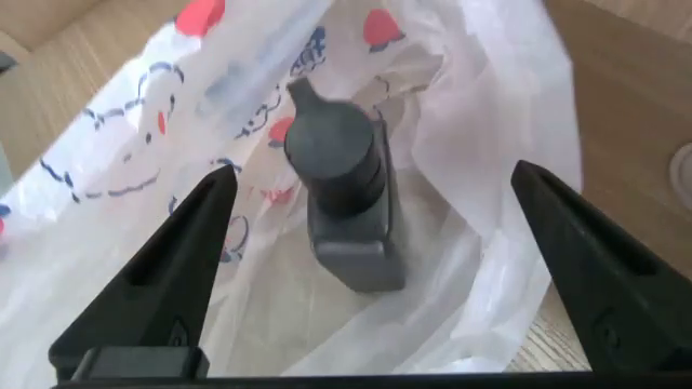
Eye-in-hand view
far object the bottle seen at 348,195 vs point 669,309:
The bottle seen at 348,195.
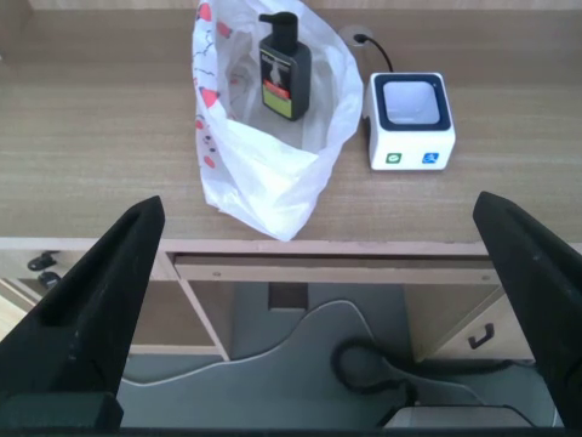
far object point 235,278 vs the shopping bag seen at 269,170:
Point 235,278.
